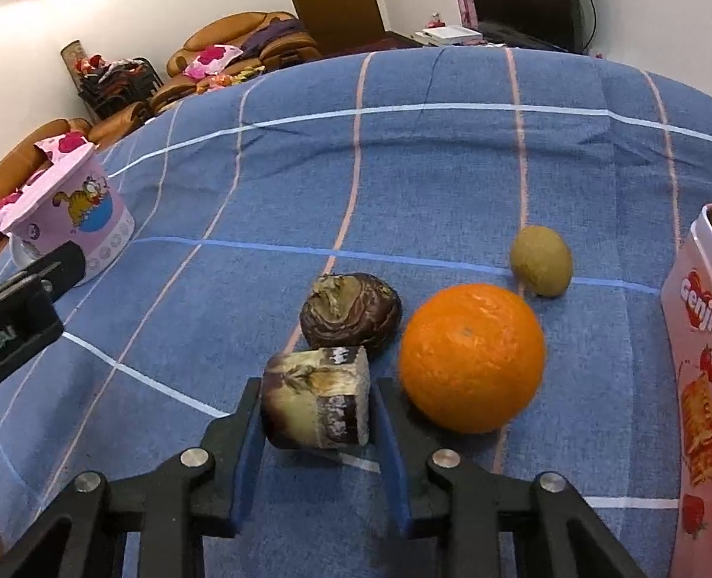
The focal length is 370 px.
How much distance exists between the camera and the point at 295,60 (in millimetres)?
2599

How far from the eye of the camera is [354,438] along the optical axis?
10.0 centimetres

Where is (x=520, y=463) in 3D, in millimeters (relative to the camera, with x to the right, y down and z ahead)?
(55, 55, 99)

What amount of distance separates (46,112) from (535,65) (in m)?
4.297

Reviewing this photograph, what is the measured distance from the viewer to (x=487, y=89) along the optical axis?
16.6 cm

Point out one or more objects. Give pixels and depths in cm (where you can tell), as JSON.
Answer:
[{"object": "kiwi", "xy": [541, 260], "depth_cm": 12.8}, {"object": "open pink tin", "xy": [709, 420]}, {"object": "worktop", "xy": [430, 171], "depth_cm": 18.0}, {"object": "orange", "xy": [472, 357], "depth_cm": 9.3}, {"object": "dark wrinkled fruit", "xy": [350, 316], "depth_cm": 12.8}]

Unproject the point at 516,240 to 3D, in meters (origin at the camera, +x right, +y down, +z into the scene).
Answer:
(0.065, -0.020, 0.137)

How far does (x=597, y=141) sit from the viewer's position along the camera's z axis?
0.143 meters

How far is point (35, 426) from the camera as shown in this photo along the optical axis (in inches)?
5.45

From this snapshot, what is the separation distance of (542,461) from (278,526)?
8.9 centimetres

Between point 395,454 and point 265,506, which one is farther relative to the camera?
point 265,506

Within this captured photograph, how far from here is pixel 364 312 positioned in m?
0.128

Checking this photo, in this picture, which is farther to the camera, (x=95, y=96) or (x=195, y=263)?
(x=95, y=96)

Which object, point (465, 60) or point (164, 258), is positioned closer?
point (465, 60)

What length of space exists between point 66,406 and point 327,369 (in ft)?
0.526

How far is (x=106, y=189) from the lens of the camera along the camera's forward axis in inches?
8.84

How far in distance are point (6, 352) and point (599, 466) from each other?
185mm

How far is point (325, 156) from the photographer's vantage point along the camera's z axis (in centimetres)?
20.5
